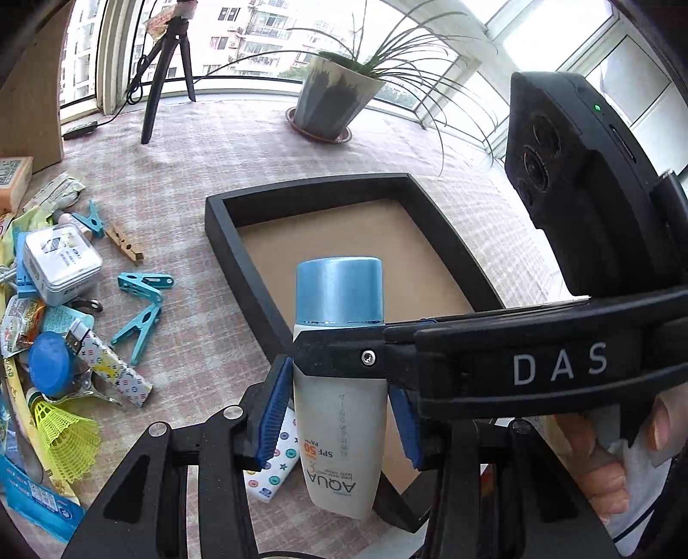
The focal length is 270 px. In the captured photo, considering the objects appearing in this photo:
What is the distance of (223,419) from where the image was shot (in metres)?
0.072

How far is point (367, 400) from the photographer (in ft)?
0.356

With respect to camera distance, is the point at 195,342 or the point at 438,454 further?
the point at 195,342

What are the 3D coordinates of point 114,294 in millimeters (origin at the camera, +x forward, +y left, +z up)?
(167, 196, -4)

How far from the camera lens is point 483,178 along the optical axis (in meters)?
0.783

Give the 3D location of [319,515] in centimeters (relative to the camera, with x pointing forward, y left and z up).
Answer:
(16.4, 1.8, -19.2)

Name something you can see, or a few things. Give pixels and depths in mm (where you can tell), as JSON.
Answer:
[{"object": "tin box", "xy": [60, 262]}, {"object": "tissue pack", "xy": [275, 464], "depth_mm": 152}, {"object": "tripod", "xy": [160, 73]}, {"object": "black tray", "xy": [224, 232], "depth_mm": 194}, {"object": "white sunscreen bottle", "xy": [340, 399], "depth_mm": 109}, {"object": "yellow shuttlecock", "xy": [64, 429]}]

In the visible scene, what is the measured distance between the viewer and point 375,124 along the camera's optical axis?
0.547 m

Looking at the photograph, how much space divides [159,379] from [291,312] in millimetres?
134

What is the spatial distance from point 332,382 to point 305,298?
0.040m

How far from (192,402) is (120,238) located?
0.534 feet

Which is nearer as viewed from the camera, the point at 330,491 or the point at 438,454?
the point at 438,454

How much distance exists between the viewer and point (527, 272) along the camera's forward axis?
0.589m

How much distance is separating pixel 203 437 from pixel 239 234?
223 mm

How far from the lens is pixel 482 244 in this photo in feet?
1.651

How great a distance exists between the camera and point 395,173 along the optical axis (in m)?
0.362

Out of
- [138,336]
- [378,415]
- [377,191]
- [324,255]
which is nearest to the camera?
[378,415]

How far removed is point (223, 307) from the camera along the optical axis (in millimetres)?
215
